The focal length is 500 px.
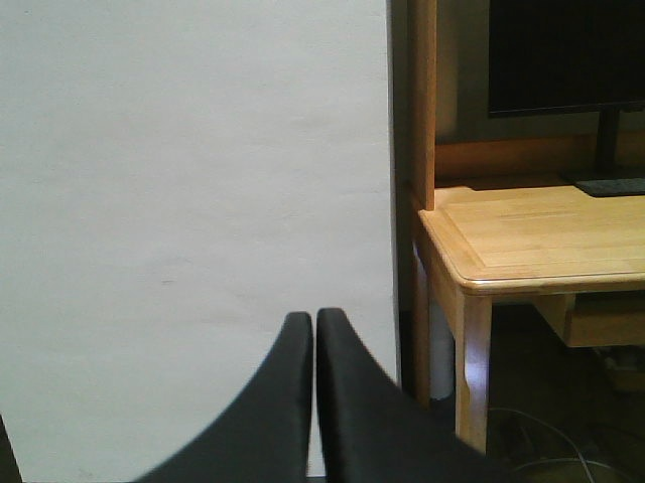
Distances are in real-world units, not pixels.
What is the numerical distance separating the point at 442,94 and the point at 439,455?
3.621 ft

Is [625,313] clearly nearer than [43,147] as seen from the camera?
Yes

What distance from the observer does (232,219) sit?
94.0 centimetres

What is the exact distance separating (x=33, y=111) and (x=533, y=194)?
927mm

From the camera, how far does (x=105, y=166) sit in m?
0.912

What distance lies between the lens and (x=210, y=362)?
1046 mm

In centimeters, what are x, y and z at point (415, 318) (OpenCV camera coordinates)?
(24.0, 22.8, 116.5)

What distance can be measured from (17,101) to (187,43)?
0.320m

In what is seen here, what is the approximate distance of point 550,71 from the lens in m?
0.918

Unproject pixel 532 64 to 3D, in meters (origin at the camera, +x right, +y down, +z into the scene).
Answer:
(0.398, -0.282, 0.913)

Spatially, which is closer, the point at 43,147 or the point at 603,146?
the point at 43,147

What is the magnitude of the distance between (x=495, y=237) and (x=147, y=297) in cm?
65.9

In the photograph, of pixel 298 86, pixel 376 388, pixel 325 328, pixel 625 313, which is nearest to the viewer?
pixel 376 388

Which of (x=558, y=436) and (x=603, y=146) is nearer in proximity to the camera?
(x=603, y=146)

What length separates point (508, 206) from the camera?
3.000 feet

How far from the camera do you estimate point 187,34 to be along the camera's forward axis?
83.2cm

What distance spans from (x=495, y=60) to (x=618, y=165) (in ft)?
1.328

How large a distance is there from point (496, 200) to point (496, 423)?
74.8 centimetres

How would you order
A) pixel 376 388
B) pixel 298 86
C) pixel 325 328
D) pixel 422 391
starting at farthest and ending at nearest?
1. pixel 422 391
2. pixel 298 86
3. pixel 325 328
4. pixel 376 388

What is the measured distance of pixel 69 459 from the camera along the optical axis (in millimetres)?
1138

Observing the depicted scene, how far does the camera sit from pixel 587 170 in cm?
106.9

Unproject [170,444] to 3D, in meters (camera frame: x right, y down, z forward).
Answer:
(-0.313, 0.497, 1.119)

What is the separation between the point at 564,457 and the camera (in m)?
1.288
